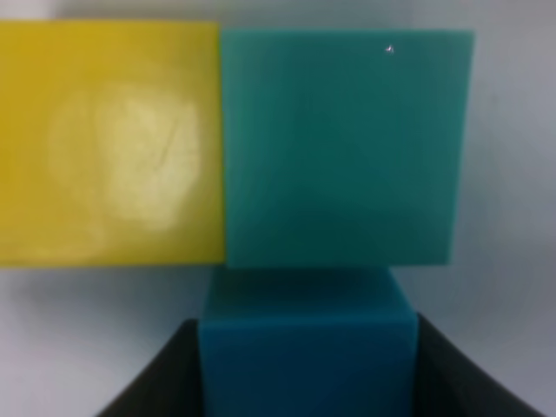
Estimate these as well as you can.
Prompt: Give me the depth of the matte sky-blue cube at x=307, y=343.
a) 10.0 cm
b) 5.4 cm
Response: a)

Prompt: Give me the depth of the matte teal-green cube at x=343, y=148.
a) 3.6 cm
b) 5.5 cm
c) 12.9 cm
d) 8.4 cm
Response: d)

Prompt: Give me the depth of the matte yellow cube at x=109, y=143.
a) 1.5 cm
b) 8.3 cm
c) 4.6 cm
d) 2.6 cm
Response: b)

Prompt: Before the grasp: does the matte teal-green cube at x=343, y=148 fit within a 2 cm grip aperture?
a) Yes
b) No
Response: b)

